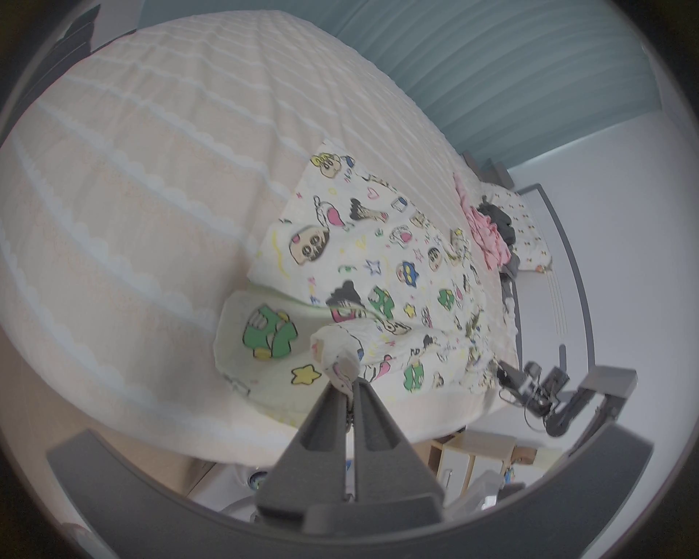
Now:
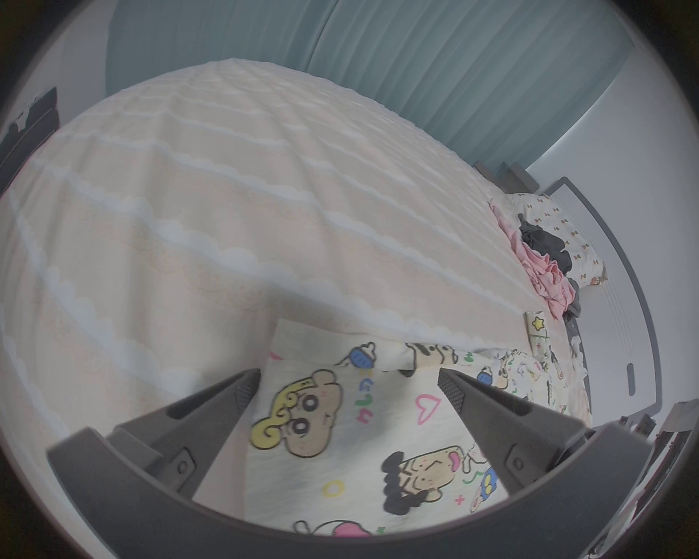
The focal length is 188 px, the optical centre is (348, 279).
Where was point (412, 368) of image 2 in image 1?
[367, 177]
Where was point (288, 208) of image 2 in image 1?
[327, 115]
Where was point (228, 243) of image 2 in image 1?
[305, 116]
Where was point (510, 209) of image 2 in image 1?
[477, 189]
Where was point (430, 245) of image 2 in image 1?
[389, 157]
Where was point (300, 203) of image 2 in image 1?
[331, 115]
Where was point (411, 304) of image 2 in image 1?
[371, 166]
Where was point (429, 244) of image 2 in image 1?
[388, 156]
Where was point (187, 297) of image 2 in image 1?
[292, 122]
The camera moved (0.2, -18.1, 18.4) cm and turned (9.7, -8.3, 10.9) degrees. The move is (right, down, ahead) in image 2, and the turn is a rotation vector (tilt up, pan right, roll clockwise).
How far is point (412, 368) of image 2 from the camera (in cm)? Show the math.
Match in image 1: (367, 177)
Lens distortion: too large to triangulate
Estimated depth ≈ 11.6 cm
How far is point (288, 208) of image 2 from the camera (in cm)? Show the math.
Match in image 1: (327, 115)
Lens distortion: too large to triangulate
Estimated depth ≈ 14.3 cm
